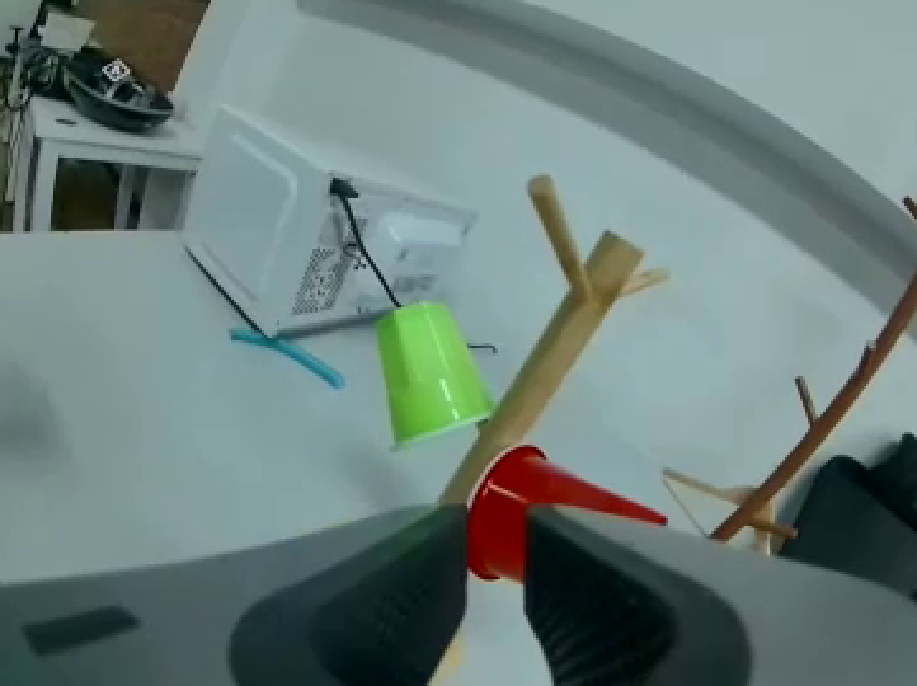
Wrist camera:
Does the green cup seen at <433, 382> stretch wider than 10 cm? No
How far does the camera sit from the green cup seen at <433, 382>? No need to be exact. Estimated at 0.21 m.
